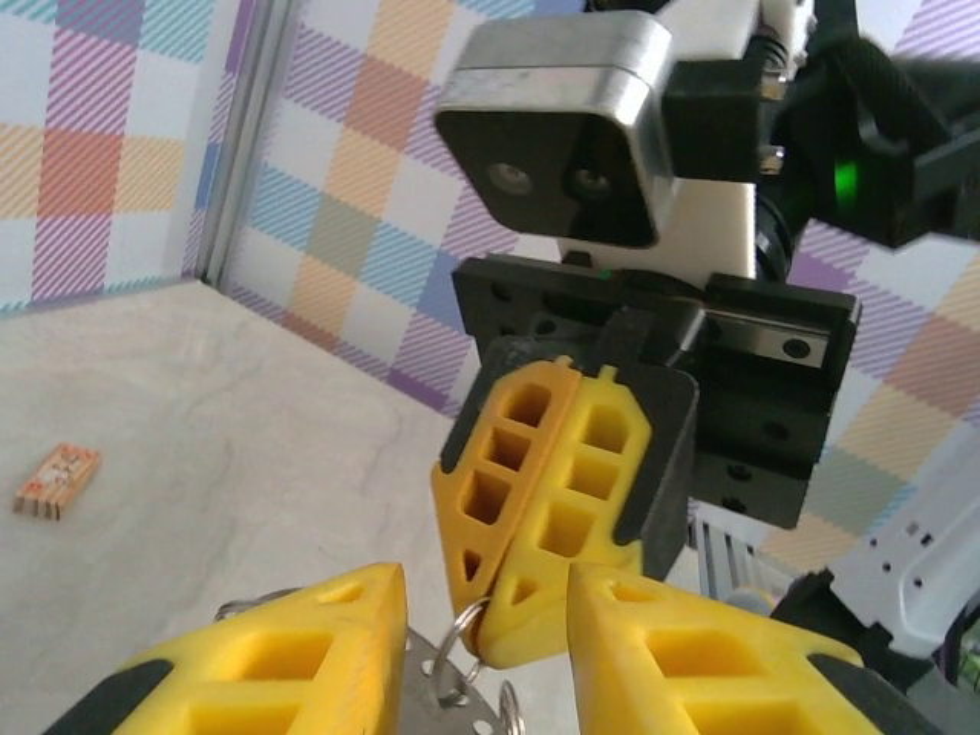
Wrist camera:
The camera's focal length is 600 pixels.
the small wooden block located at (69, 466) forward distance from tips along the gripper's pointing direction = 28 centimetres
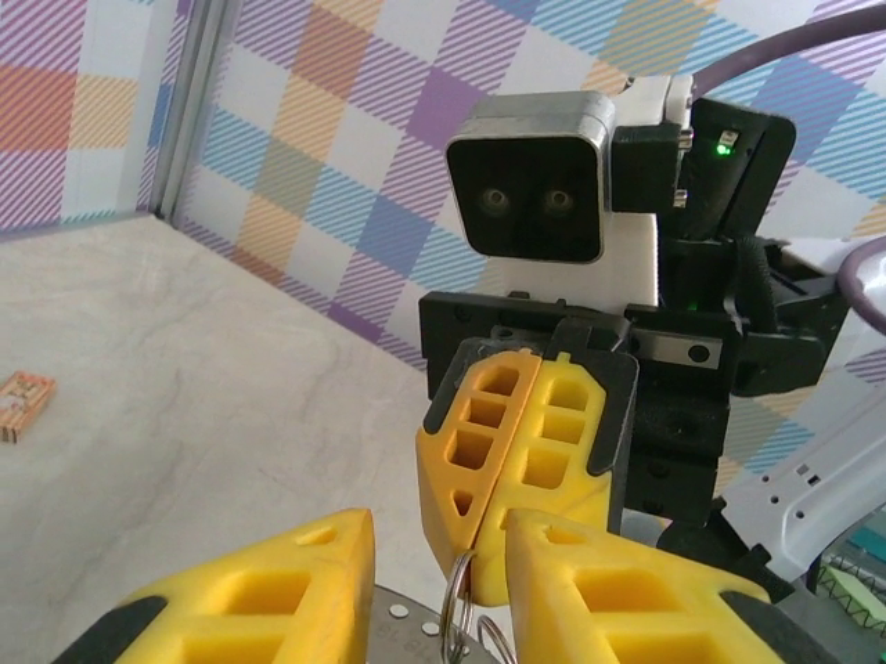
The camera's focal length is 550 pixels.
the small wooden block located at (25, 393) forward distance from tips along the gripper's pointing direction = 27 centimetres
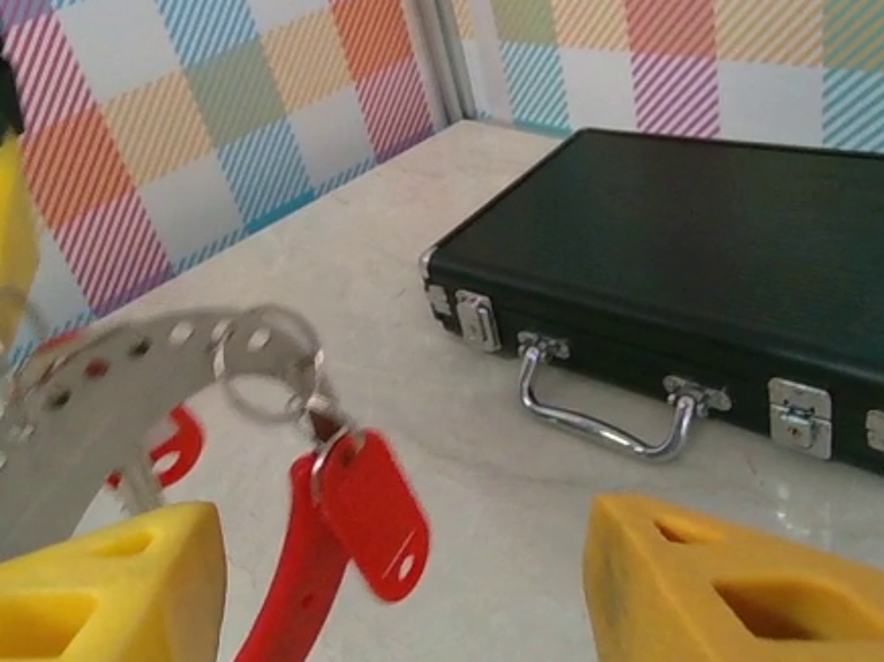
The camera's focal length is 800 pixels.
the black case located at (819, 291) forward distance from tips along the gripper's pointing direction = 27 centimetres
